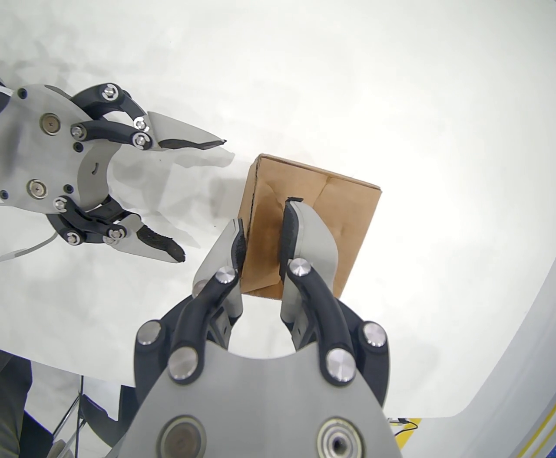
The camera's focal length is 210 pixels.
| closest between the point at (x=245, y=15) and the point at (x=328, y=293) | the point at (x=328, y=293) |
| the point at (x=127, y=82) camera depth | 6.9 in |
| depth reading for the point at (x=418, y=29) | 7.1 in |
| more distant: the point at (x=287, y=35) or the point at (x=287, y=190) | the point at (x=287, y=35) |
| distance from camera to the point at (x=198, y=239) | 8.4 in |
